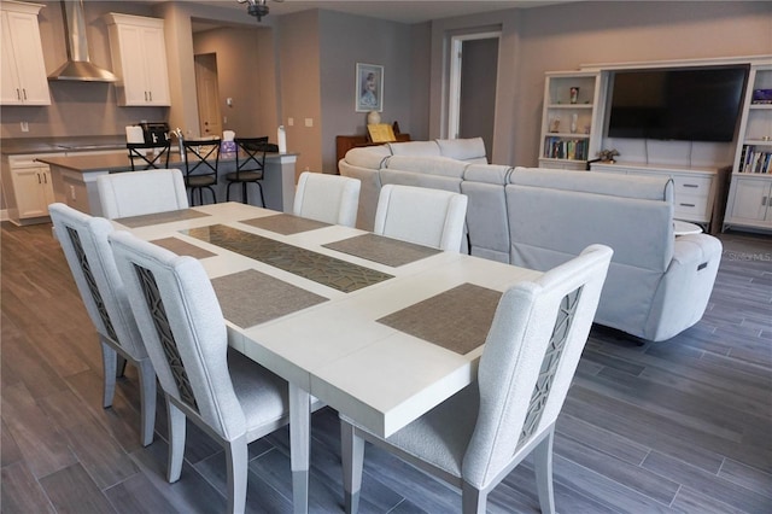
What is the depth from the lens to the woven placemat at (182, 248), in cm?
211.7
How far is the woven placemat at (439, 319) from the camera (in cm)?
145.4
